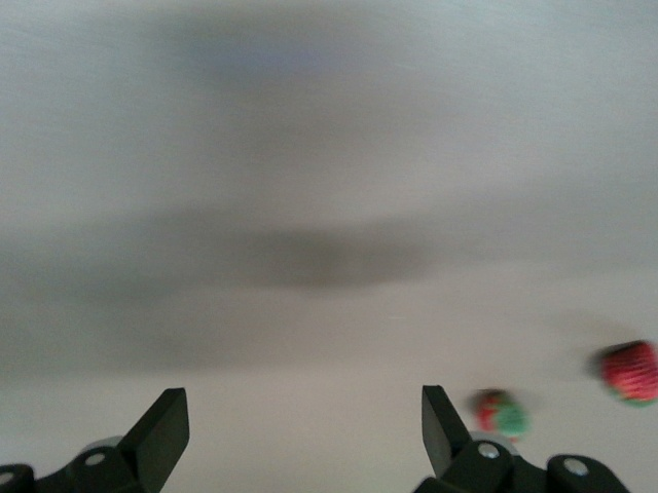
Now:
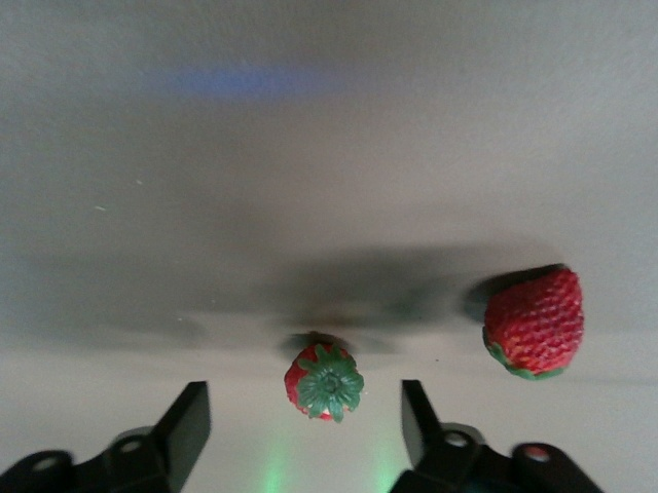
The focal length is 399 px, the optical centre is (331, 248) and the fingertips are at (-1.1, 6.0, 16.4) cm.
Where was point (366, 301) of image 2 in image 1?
[526, 365]
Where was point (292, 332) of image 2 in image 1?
[476, 389]
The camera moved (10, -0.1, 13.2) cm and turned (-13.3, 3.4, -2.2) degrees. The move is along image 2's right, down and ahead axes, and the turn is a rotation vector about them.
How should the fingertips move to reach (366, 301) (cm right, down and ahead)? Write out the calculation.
Same point in image 1: (526, 365)
Lens distortion: small
Without the rotation = (526, 365) rotated by (13.3, -3.4, 2.2) degrees = (488, 274)
Shift in x = 488 − 366 = 122 px
Pixels from centre = 488 − 331 = 157 px
Depth = (focal length × move right − pixels from centre × move ahead) / shift = (399 × 10 − 157 × 13.2) / 122 = (3990 − 2072.4) / 122 = 1917.6 / 122 = 15.7 cm
Right of the camera = (x − centre x) × depth / focal length = (366 − 331) × 15.7 / 399 = 1.4 cm
Down from the camera = (y − centre y) × depth / focal length = (301 − 248) × 15.7 / 399 = 2.1 cm
Offset = (right, down, depth) − fingertips = (1.4, 2.1, 15.7) − (-1.1, 6.0, 16.4) = (2.5, -3.9, -0.7) cm
Between the fingers? no
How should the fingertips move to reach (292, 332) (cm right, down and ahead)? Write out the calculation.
Same point in image 1: (476, 389)
Lens distortion: small
Without the rotation = (476, 389) rotated by (13.3, -3.4, 2.2) degrees = (439, 294)
Shift in x = 439 − 292 = 147 px
Pixels from centre = 439 − 331 = 108 px
Depth = (focal length × move right − pixels from centre × move ahead) / shift = (399 × 10 − 108 × 13.2) / 147 = (3990 − 1425.6) / 147 = 2564.4 / 147 = 17.4 cm
Right of the camera = (x − centre x) × depth / focal length = (292 − 331) × 17.4 / 399 = -1.7 cm
Down from the camera = (y − centre y) × depth / focal length = (332 − 248) × 17.4 / 399 = 3.7 cm
Offset = (right, down, depth) − fingertips = (-1.7, 3.7, 17.4) − (-1.1, 6.0, 16.4) = (-0.6, -2.3, 1.0) cm
Between the fingers? no
